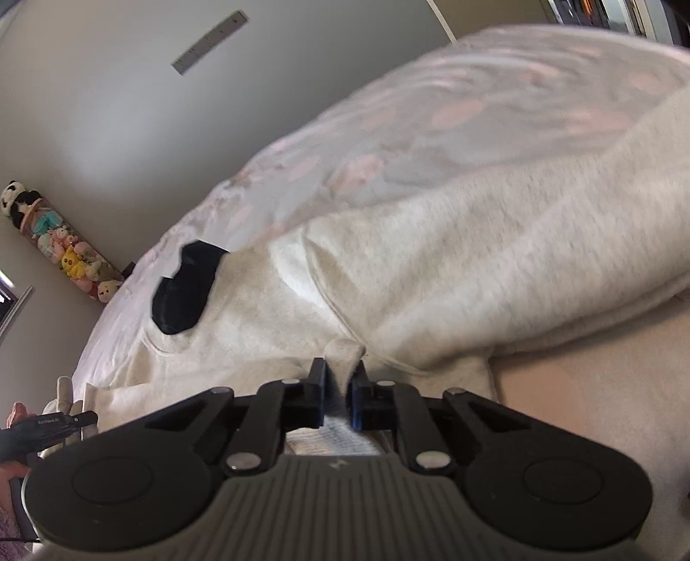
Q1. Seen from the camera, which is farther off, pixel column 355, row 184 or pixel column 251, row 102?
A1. pixel column 251, row 102

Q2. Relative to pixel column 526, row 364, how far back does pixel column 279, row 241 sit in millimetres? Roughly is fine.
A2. 198

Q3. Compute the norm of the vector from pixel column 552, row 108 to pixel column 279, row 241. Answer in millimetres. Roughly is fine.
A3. 341

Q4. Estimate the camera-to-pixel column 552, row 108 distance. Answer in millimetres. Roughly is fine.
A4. 252

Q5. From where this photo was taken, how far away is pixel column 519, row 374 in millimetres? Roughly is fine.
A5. 144

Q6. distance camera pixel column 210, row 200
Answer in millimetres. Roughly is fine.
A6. 851

